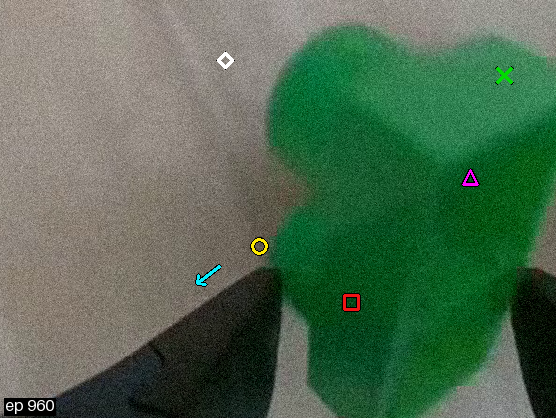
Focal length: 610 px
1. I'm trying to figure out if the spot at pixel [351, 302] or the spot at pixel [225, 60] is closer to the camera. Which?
The spot at pixel [351, 302], I think.
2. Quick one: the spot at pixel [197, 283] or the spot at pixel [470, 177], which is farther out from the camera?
The more distant is the spot at pixel [197, 283].
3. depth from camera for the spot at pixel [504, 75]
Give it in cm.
The camera is 8.2 centimeters from the spot at pixel [504, 75].
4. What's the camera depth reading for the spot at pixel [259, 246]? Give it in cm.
13.3 centimeters.
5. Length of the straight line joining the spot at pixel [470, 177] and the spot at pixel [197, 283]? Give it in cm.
Straight line: 7.9 centimeters.
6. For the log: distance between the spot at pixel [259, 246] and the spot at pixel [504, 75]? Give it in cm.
~6.8 centimeters
